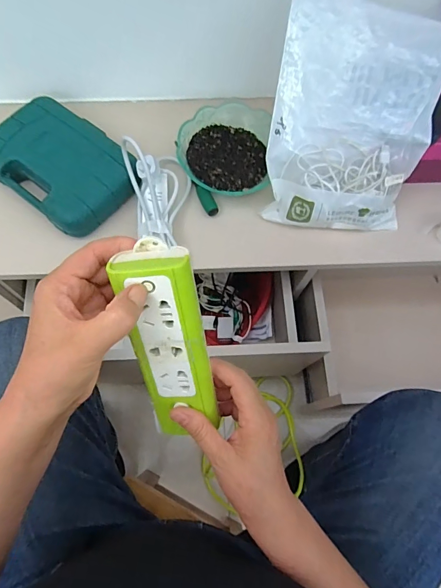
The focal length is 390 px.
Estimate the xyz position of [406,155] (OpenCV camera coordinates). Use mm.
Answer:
(276, -205, 591)

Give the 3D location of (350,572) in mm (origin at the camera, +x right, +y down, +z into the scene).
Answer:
(108, 233, 321)

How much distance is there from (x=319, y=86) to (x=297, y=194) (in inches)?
5.95

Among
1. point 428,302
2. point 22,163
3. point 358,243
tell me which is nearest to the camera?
point 22,163

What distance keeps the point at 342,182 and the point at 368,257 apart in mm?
151

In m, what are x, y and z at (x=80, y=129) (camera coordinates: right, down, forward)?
(-0.232, -0.270, 0.633)

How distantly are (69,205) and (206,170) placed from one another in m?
0.231

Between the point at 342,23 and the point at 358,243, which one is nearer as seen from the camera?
the point at 342,23

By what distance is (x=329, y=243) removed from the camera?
2.220 feet

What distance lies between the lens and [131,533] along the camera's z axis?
0.410 m

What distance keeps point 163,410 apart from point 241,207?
1.370ft

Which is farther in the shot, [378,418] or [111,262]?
[378,418]

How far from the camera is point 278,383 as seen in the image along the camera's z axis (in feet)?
2.983

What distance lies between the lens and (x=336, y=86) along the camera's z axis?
22.34 inches

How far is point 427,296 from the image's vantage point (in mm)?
924

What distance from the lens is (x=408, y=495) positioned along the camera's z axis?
406 mm

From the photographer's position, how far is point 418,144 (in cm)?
58.6

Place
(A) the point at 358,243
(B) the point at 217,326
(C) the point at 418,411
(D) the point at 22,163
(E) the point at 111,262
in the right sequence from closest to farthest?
(E) the point at 111,262 → (C) the point at 418,411 → (D) the point at 22,163 → (A) the point at 358,243 → (B) the point at 217,326

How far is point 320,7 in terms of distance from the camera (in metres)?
0.538

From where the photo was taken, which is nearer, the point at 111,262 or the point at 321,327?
the point at 111,262

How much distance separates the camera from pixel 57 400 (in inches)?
9.44

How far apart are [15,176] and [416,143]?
629 millimetres

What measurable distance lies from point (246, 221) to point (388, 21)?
33.7 centimetres
